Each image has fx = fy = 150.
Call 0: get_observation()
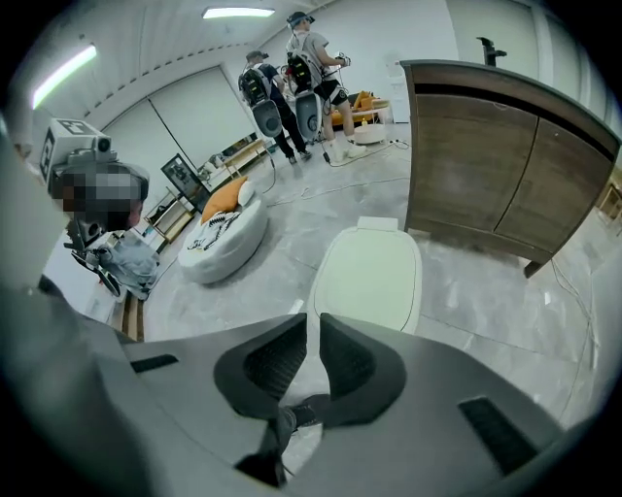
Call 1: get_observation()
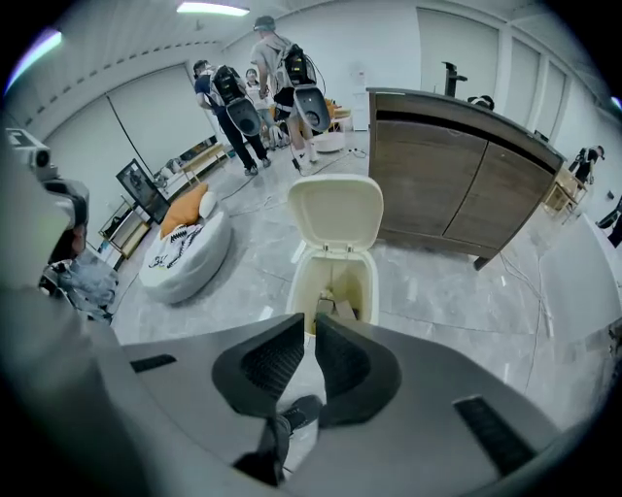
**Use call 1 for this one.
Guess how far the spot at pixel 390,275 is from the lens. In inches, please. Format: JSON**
{"estimate_in": 28.7}

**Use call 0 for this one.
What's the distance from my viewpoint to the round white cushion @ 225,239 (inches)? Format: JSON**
{"estimate_in": 34.1}

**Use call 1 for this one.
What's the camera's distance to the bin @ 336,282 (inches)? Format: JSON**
{"estimate_in": 23.9}

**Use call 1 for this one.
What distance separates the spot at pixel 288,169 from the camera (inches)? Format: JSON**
{"estimate_in": 68.1}

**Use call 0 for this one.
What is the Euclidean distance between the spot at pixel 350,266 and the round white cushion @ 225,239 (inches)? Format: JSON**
{"estimate_in": 33.3}

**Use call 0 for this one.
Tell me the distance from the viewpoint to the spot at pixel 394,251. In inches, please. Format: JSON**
{"estimate_in": 11.5}

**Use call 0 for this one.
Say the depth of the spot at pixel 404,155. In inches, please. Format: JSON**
{"estimate_in": 48.5}

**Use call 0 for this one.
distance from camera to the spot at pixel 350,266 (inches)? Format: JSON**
{"estimate_in": 12.1}

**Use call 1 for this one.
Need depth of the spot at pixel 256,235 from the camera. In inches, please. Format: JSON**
{"estimate_in": 43.8}

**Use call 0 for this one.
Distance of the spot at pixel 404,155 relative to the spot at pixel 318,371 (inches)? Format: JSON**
{"estimate_in": 74.5}

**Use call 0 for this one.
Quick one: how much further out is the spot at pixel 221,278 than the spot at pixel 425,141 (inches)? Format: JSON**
{"estimate_in": 25.5}

